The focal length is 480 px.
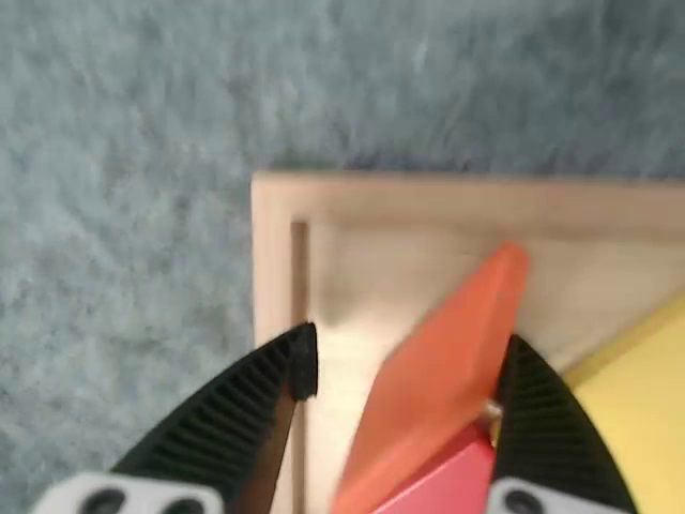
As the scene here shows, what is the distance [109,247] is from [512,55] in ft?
0.427

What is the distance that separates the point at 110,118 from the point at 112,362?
8.5cm

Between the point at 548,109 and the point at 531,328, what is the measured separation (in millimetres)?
56

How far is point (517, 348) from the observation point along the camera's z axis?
0.120 meters

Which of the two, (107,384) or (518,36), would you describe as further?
(107,384)

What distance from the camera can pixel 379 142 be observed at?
12.4cm

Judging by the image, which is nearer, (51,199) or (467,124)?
(467,124)

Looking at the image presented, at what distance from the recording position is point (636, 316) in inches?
4.80

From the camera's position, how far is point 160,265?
155 mm

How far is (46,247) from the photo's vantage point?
0.538 ft

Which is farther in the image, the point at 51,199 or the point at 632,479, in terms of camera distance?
the point at 51,199

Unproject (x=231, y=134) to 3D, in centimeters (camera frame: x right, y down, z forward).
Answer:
(-2.9, -3.2, 13.3)

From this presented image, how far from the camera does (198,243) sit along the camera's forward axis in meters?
0.149

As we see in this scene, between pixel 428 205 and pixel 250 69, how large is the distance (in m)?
0.058

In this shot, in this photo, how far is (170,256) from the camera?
153mm

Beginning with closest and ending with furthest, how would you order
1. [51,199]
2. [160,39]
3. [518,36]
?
[518,36]
[160,39]
[51,199]

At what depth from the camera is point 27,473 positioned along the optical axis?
20.3cm

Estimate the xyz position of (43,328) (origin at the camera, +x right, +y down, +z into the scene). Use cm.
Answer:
(-10.6, 2.8, 17.6)

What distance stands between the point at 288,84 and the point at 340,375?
0.282ft

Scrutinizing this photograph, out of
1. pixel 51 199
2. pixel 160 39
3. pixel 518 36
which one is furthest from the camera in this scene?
pixel 51 199

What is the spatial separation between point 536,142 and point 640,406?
0.075 meters

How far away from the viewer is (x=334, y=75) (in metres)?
0.122

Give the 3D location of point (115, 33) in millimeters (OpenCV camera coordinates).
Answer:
(-61, -59, 133)
